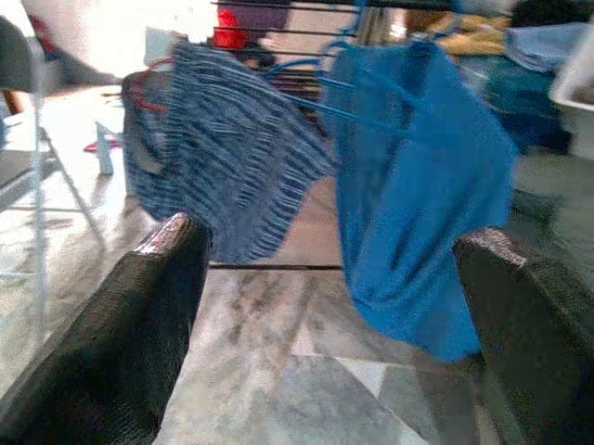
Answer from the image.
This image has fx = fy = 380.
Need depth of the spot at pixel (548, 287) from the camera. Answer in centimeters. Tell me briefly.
The spot at pixel (548, 287) is at a depth of 6.8 cm.

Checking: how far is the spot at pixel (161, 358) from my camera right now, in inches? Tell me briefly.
The spot at pixel (161, 358) is at a depth of 2.8 in.

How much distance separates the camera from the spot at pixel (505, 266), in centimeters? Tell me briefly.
From the lens, the spot at pixel (505, 266) is about 7.8 cm away.

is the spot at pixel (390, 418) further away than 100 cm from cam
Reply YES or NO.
NO

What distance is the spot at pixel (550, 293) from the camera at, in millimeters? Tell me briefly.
The spot at pixel (550, 293) appears at a camera distance of 67 mm.

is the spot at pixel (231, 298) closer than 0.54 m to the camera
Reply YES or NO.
NO

